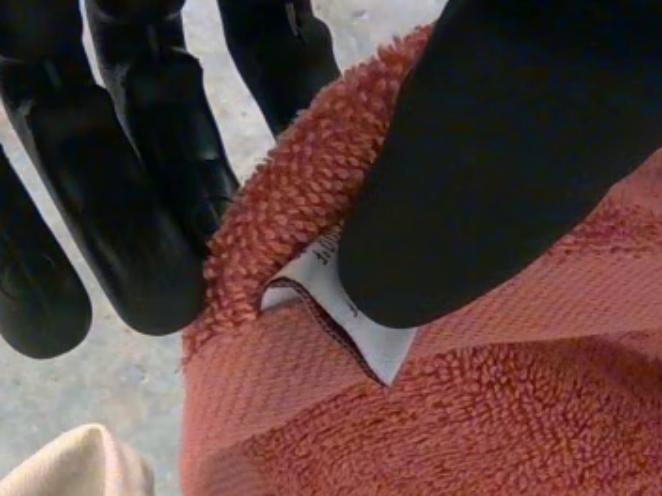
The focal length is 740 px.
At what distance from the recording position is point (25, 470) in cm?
23.4

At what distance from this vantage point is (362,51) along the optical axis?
26.23 inches

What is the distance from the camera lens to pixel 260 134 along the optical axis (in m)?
0.643

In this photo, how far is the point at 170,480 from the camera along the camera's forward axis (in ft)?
2.018

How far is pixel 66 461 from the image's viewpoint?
24.1 cm
